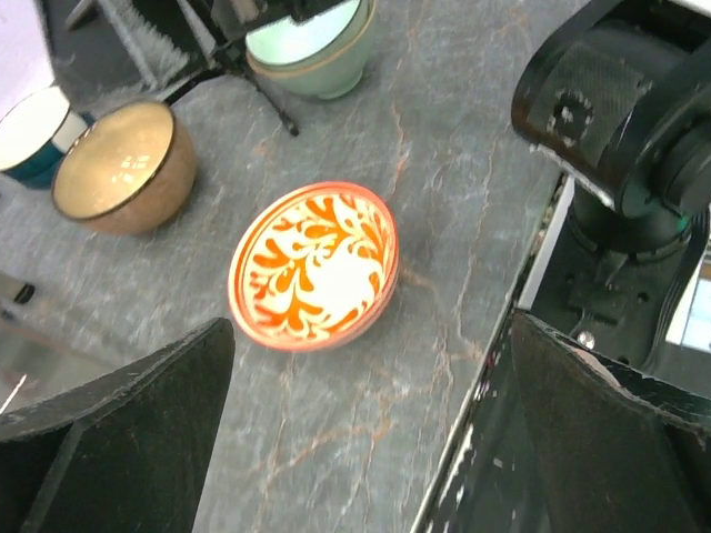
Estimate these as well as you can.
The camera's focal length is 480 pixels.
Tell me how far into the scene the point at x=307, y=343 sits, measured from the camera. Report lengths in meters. Approximately 0.276 meters
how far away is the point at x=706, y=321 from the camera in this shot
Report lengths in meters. Approximately 0.249 meters
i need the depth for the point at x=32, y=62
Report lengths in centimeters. Approximately 69.0 centimeters
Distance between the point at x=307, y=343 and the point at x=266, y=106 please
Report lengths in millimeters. Approximately 297 millimeters
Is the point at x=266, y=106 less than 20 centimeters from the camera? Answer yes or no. No
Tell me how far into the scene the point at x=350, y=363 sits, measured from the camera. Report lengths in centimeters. Approximately 31.9 centimeters
